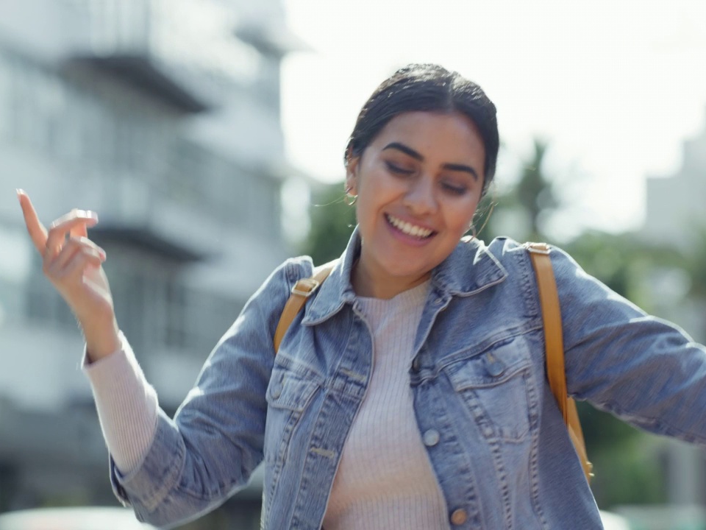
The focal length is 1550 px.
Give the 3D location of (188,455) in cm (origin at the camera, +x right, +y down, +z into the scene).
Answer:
(-31, 36, 297)

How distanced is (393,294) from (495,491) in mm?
526

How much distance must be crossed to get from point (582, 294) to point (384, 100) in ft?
1.70

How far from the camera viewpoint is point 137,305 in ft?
111

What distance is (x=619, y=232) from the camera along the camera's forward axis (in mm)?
42490

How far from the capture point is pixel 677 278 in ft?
156

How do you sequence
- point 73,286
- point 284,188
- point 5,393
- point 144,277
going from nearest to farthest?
point 73,286
point 5,393
point 144,277
point 284,188

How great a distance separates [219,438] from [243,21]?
37.7m

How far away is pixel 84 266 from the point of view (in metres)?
2.79

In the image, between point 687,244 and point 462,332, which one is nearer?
point 462,332

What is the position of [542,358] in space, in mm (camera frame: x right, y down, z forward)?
(345, 170, 2816)

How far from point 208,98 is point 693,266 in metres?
17.8

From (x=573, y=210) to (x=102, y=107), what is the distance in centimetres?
1324

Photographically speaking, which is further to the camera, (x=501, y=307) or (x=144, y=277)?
(x=144, y=277)

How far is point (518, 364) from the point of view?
9.10ft

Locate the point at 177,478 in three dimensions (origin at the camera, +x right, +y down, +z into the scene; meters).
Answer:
(-0.33, 0.40, 2.92)

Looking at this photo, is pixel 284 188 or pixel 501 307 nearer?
pixel 501 307

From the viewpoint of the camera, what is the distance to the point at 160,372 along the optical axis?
110ft

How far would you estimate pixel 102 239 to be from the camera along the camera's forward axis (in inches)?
1285

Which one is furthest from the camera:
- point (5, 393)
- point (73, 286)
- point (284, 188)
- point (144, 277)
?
point (284, 188)

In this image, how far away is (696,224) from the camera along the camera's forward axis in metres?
47.0

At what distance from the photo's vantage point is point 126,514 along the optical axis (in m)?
13.9

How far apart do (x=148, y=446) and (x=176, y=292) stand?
1302 inches
